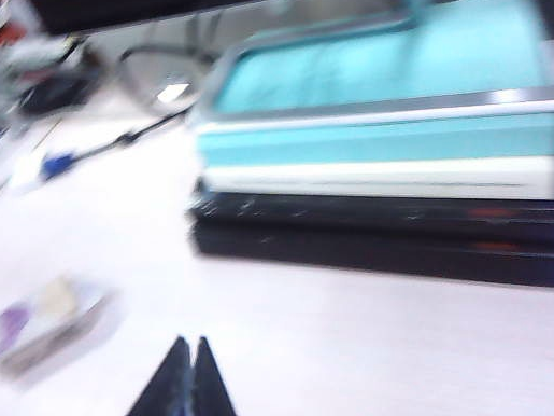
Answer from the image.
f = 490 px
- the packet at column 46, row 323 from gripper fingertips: 34.3 cm
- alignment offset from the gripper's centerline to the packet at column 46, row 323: left 15.0 cm, down 23.6 cm
